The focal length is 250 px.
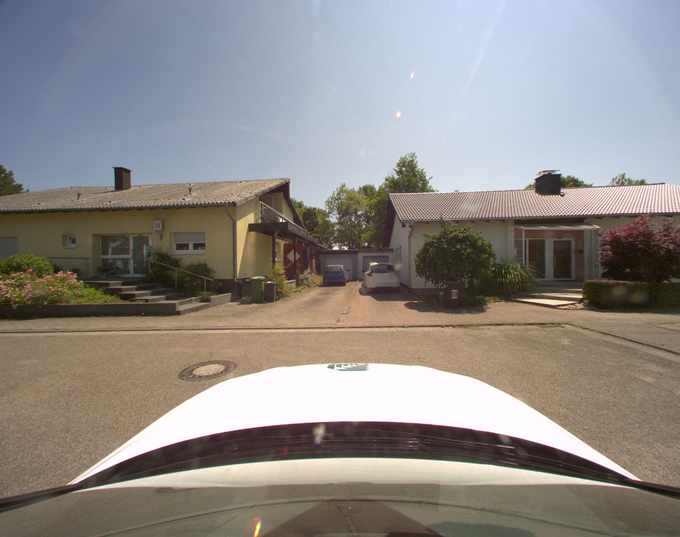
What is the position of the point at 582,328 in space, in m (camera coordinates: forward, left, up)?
(6.13, -5.73, -1.45)

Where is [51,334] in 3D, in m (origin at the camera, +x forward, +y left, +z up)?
(5.92, 6.82, -1.56)

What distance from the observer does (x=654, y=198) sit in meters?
13.6

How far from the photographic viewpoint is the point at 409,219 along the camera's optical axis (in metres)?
12.3

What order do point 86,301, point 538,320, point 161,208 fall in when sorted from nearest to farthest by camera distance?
point 538,320
point 86,301
point 161,208

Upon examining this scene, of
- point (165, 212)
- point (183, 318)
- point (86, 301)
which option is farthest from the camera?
point (165, 212)

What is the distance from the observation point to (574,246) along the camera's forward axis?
12376 mm

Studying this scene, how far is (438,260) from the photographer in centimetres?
903

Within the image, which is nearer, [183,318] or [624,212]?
[183,318]

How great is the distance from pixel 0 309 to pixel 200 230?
6119mm

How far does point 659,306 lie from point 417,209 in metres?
9.64

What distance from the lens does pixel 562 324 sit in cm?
659

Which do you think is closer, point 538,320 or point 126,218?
point 538,320

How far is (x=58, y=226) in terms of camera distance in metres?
11.9

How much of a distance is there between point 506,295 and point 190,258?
45.0 feet

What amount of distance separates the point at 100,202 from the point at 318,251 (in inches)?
555

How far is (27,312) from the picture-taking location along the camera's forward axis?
306 inches

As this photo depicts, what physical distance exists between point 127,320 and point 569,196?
21.7m

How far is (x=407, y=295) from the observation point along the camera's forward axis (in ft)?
39.9

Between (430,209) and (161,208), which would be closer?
(161,208)

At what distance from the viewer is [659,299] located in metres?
8.40

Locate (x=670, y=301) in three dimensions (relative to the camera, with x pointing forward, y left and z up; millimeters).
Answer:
(8407, -10769, -1135)

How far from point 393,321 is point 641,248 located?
9417 millimetres
